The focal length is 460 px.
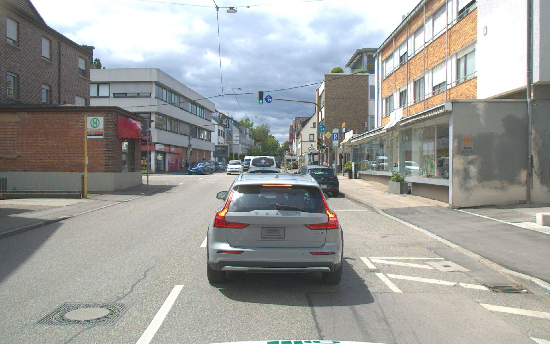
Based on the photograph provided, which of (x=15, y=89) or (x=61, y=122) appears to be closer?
(x=61, y=122)

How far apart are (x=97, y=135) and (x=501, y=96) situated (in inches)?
664

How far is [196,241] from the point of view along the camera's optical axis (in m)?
9.92

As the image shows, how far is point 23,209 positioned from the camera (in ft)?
51.4

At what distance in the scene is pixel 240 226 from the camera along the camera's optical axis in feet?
18.7

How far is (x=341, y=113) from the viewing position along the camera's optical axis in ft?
175

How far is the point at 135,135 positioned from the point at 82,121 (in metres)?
2.73

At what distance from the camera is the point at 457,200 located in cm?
1530

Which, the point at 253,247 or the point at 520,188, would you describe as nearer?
the point at 253,247

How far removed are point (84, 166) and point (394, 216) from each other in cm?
1685

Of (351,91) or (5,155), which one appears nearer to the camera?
(5,155)

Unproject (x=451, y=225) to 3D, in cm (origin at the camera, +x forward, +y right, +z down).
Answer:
(1199, 447, 138)

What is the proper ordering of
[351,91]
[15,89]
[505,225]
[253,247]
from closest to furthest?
[253,247]
[505,225]
[15,89]
[351,91]

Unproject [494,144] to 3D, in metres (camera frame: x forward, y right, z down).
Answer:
(15.27, 7.11, -0.77)

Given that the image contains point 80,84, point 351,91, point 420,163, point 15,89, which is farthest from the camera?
point 351,91

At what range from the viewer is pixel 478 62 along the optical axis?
19.4 metres

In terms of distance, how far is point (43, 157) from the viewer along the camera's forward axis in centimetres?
2407

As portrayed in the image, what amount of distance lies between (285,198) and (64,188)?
20122 mm

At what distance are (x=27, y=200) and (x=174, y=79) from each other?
150 feet

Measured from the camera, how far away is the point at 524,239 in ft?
31.8

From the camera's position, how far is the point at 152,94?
2266 inches

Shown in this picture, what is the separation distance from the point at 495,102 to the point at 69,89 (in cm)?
2912

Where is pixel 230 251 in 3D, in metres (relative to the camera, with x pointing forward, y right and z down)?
(5.61, -0.60, 0.95)
